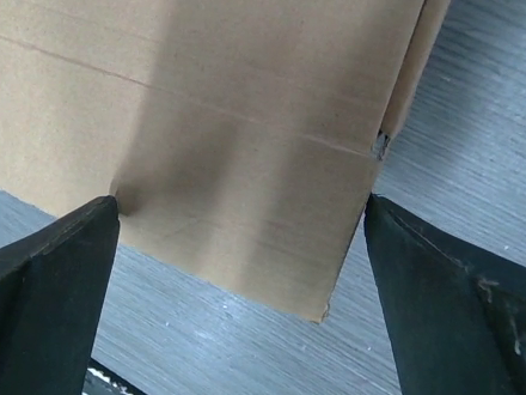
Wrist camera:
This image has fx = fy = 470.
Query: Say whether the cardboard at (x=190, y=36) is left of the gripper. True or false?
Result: true
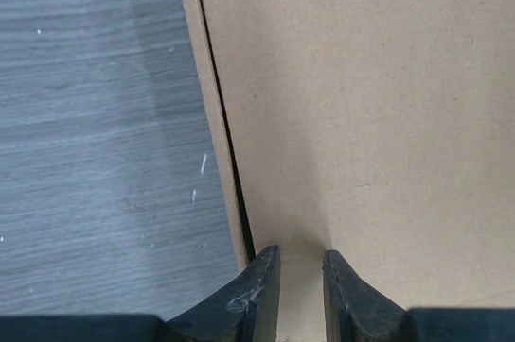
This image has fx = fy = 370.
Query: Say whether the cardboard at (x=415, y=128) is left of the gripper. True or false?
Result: false
